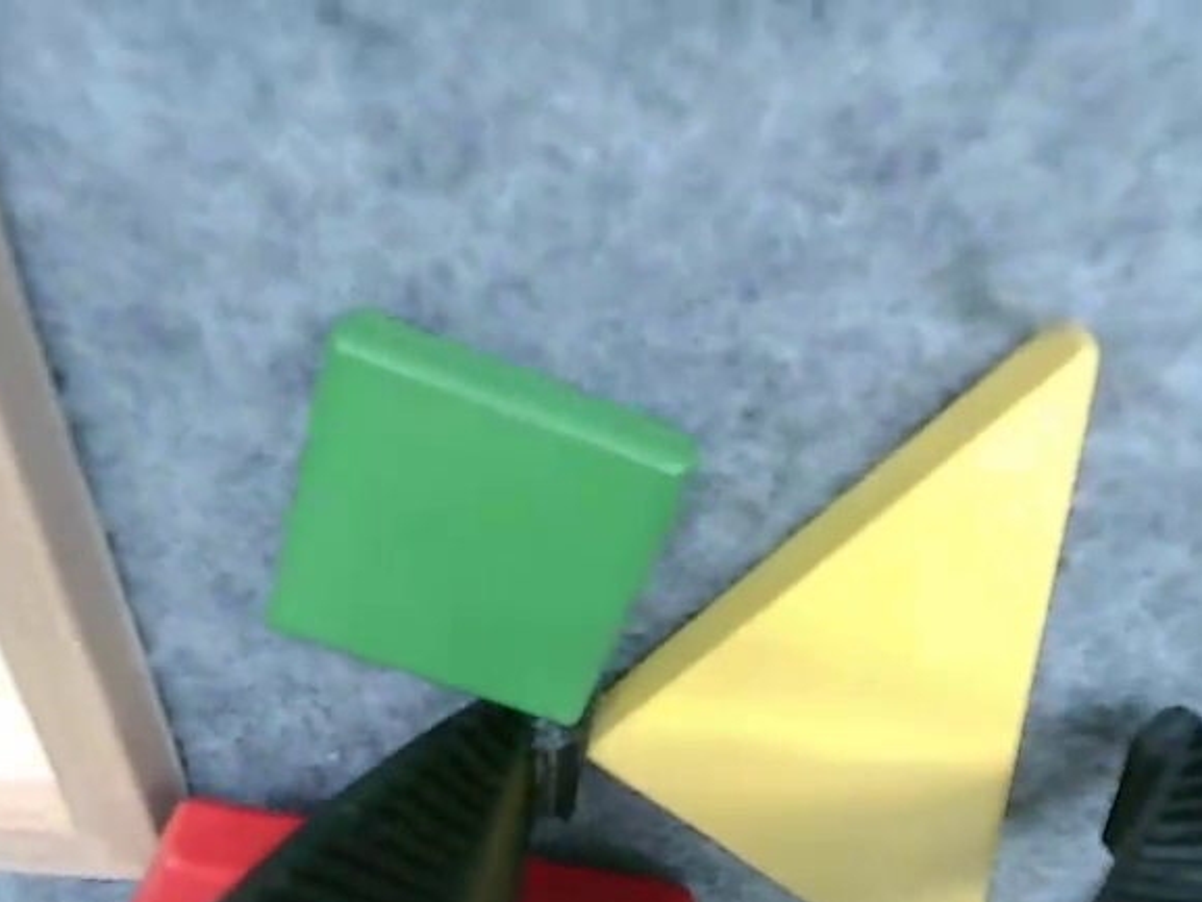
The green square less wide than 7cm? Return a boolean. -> true
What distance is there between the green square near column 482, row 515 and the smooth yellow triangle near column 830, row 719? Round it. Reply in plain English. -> Around 4cm.
